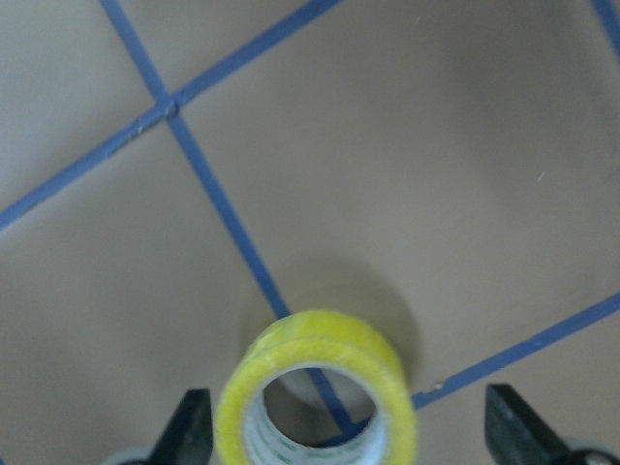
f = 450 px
Looking at this photo, what's the depth of pixel (564,75)? Report lengths in cm. 25.6cm
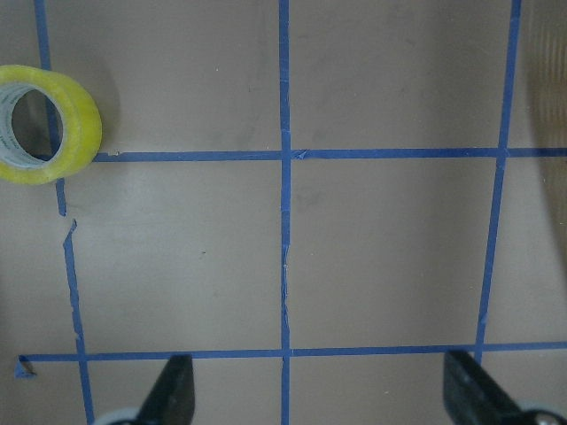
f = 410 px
Looking at this photo, what's the depth of pixel (58,261)? Report lengths in cm. 46.8cm
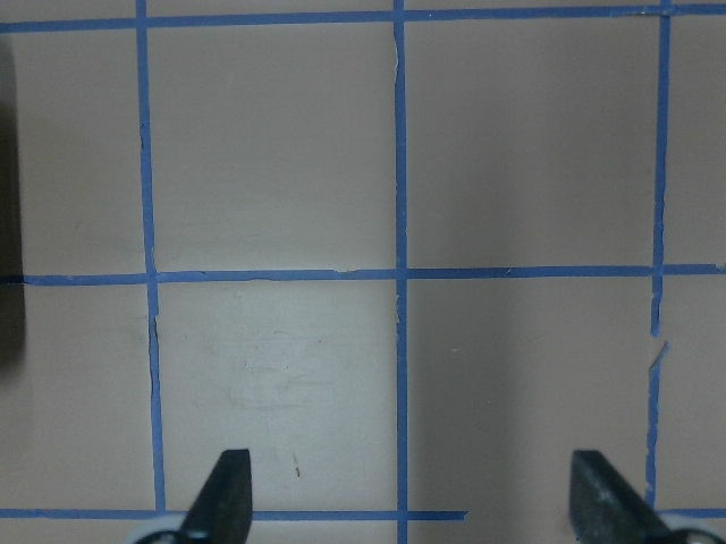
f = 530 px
Looking at this photo, what's the depth of pixel (95,316)? Report lengths in cm. 51.2cm
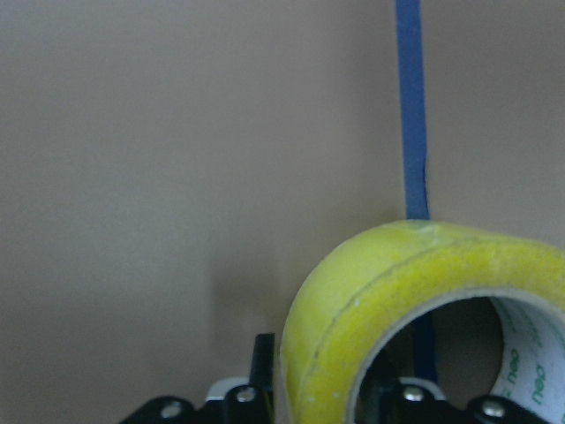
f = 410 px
Looking at this photo, what's the depth of pixel (117,392)? Report lengths in cm. 16.4cm
